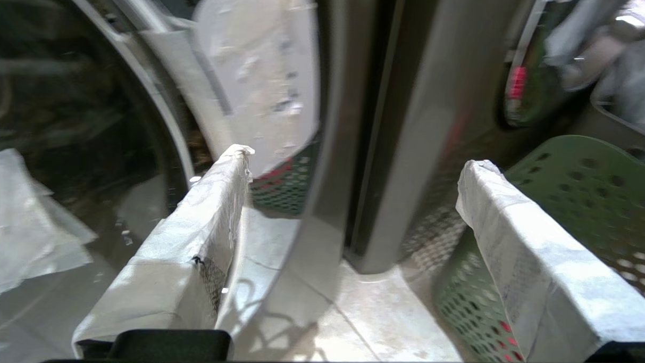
Q1. The spot at pixel <517, 62> and the spot at pixel <593, 158>: which is further from the camera?
A1. the spot at pixel <593, 158>

Q2. Could you work out the distance between the spot at pixel <517, 62> and the spot at pixel <483, 91>?
A2. 40 mm

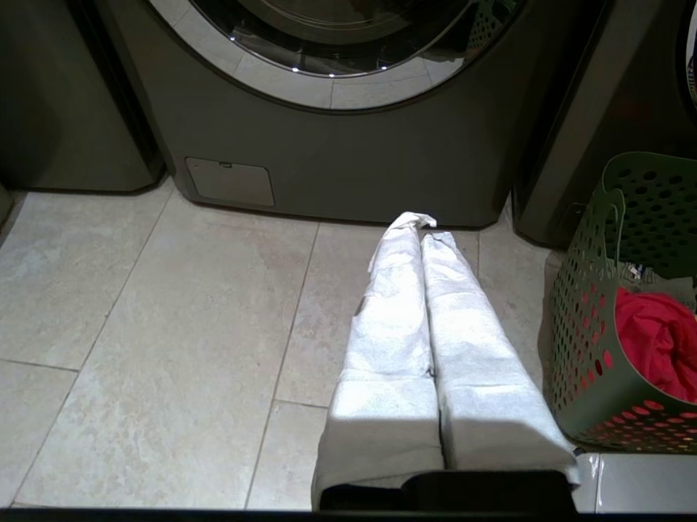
Q3. The spot at pixel <215, 428> and the spot at pixel <136, 122>: which is further from the camera?
A3. the spot at pixel <136, 122>

Q4. Could you work out the distance between the spot at pixel <359, 189> and the spot at pixel <91, 330>?
A4. 539 mm

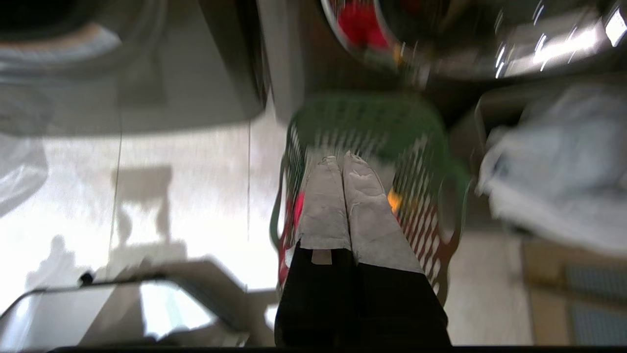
Q5. Could you work out the distance between the spot at pixel <132, 83> and the spot at pixel <398, 77>?
A5. 479 mm

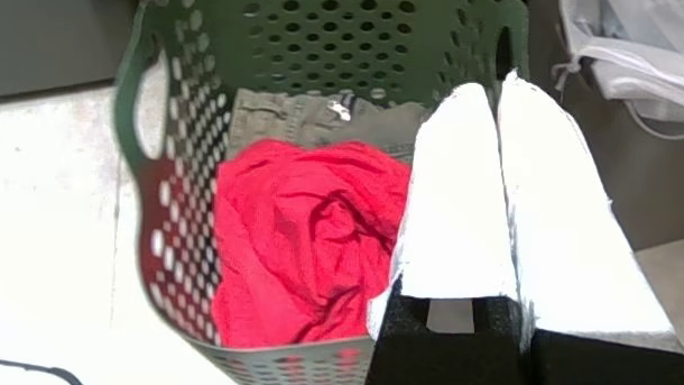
Q6. Could you work out the distance between the spot at pixel <400, 136> and the spot at pixel <192, 91>?
A6. 206 mm

